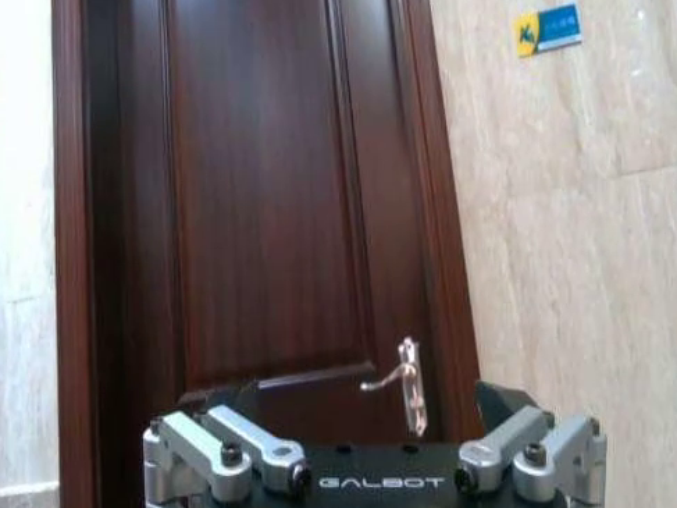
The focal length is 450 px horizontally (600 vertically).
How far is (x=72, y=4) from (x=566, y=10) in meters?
1.06

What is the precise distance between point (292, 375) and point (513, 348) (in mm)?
450

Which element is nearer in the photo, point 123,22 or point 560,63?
point 560,63

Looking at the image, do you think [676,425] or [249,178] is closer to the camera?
[676,425]

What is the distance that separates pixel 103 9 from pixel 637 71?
3.870ft

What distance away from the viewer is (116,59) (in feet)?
3.63

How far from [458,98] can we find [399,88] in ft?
0.49

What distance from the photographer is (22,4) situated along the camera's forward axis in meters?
1.06

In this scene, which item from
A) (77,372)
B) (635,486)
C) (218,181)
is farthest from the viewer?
(218,181)

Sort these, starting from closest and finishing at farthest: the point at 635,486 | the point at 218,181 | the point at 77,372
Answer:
the point at 635,486, the point at 77,372, the point at 218,181

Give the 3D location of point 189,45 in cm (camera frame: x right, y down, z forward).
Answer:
(-35.9, -38.0, 109.1)

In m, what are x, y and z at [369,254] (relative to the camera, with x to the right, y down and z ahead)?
(0.069, -0.001, 0.976)

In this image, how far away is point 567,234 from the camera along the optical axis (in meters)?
0.83

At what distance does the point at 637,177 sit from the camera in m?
0.83

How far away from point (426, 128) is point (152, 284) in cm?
66.3

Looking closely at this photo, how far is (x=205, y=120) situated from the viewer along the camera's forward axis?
106.4cm

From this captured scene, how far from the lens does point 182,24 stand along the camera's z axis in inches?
43.27

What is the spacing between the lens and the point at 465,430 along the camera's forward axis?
80.7cm

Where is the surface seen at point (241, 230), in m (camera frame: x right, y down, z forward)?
(-0.217, -0.041, 1.023)

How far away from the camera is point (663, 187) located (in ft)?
2.68

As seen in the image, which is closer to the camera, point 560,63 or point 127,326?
point 560,63

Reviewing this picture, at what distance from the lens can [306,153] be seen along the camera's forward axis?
102.1cm

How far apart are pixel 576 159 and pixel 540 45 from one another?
7.33 inches
